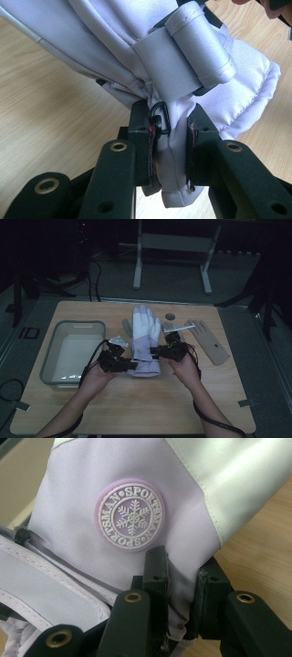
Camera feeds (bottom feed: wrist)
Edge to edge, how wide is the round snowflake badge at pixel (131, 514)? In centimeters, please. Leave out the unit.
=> 2.6
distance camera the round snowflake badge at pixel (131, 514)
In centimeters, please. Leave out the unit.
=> 8.6
